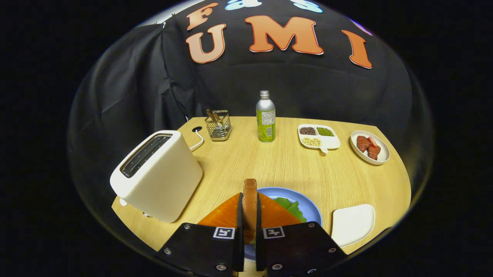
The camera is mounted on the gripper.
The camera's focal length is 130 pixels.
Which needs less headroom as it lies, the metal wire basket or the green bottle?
the metal wire basket
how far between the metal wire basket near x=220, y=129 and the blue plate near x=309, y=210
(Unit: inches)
approximately 16.1 inches
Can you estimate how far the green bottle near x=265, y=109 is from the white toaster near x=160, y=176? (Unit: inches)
approximately 13.7 inches
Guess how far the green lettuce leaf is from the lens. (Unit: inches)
approximately 8.7 inches
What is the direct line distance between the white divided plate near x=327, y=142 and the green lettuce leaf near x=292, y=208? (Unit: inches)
approximately 11.9 inches
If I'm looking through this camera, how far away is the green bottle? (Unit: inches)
approximately 14.8 inches
